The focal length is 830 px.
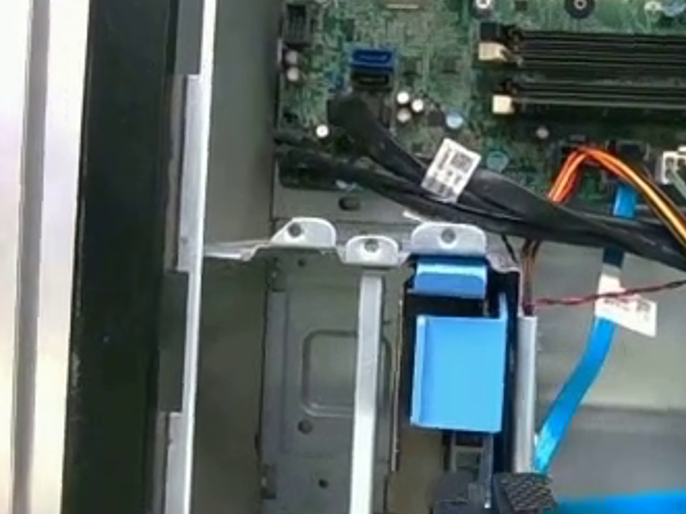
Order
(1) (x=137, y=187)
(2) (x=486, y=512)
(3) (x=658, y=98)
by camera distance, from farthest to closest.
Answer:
(3) (x=658, y=98) → (1) (x=137, y=187) → (2) (x=486, y=512)

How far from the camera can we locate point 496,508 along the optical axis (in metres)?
0.150

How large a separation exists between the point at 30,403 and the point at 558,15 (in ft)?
0.931

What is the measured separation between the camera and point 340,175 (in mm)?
284

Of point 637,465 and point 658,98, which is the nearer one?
point 658,98

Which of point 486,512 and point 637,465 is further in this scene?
point 637,465

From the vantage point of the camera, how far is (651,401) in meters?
0.337

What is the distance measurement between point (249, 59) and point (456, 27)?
9.1cm

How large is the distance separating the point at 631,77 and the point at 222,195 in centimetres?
18.6

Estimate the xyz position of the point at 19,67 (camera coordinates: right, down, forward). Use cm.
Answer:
(-14.4, -8.6, 37.9)

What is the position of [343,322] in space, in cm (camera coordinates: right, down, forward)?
(0.1, 2.7, 35.3)

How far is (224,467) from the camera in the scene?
295 millimetres

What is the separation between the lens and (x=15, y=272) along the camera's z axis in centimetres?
38.3

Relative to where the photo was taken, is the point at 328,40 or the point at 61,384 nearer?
the point at 328,40

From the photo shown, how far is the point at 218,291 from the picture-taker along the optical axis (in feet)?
0.948

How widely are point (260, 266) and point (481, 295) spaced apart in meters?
0.167

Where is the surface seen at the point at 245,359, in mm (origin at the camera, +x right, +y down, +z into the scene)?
(-37, 39, 327)

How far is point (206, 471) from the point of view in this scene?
27.0cm

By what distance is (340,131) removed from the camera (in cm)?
33.1

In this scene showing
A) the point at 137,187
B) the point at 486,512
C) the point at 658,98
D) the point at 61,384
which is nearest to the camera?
the point at 486,512

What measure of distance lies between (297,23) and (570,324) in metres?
0.167

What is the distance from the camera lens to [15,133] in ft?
1.249

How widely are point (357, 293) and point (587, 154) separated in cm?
11.5
